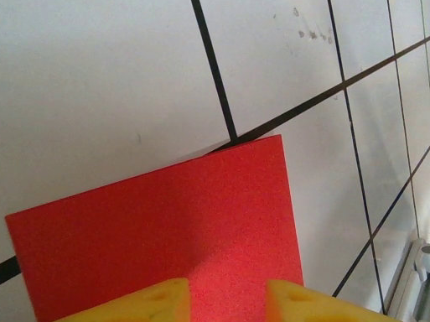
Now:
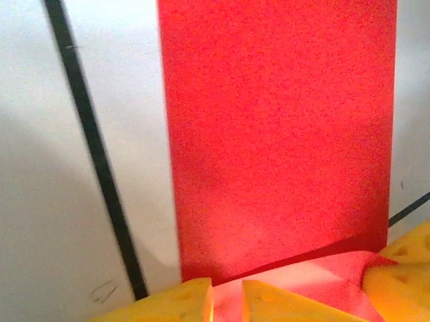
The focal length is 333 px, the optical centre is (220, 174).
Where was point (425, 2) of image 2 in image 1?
[316, 119]
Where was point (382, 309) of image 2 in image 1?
out of view
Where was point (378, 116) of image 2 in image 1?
[285, 251]
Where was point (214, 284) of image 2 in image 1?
on the gripper
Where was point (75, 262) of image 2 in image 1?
out of view
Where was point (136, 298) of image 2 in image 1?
on the gripper
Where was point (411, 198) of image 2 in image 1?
hidden
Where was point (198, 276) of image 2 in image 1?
on the gripper
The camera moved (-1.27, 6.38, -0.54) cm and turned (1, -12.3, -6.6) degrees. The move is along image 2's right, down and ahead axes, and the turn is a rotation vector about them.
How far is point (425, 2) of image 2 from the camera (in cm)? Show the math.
In image 1: (316, 119)
Lens distortion: small
Corrected for the turn = (316, 119) rotated by (-1, 12.3, 6.6) degrees = (406, 137)
Shift in y = 137 - 2 = 135 px
Pixels from centre = 137 - 174 = -37 px
Depth = (focal length · move down - pixels from centre · move ahead) / shift = (333 · 6.38 - (-37) · (-0.54)) / 135 = (2124.54 - 19.98) / 135 = 2104.56 / 135 = 15.6 cm
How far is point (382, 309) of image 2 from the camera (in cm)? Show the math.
In image 1: out of view, so can't triangulate
Estimated depth ≈ 12.5 cm
